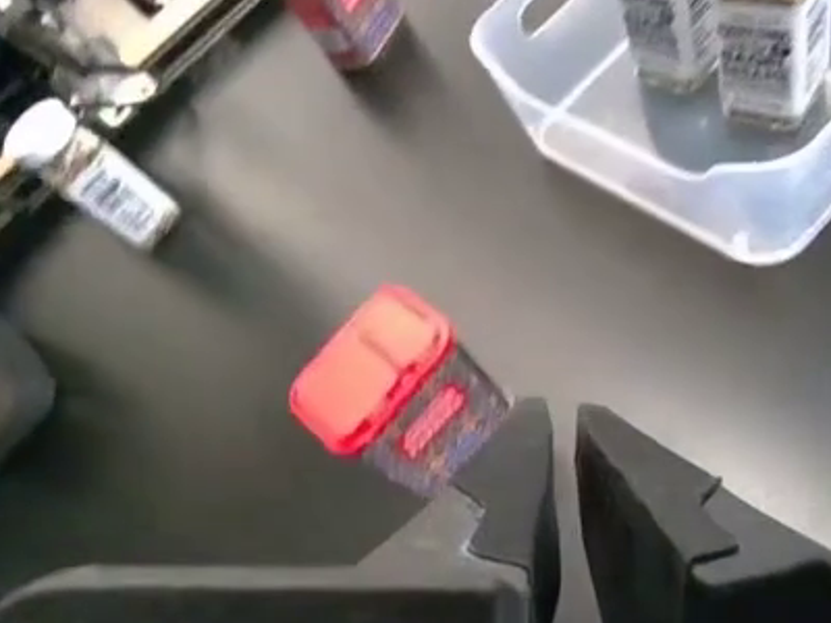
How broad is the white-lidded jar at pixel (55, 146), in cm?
4.5 centimeters
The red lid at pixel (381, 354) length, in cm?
6.7 centimeters
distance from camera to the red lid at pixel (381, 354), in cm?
27.0 centimeters
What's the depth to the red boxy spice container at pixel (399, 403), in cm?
25.9 centimeters
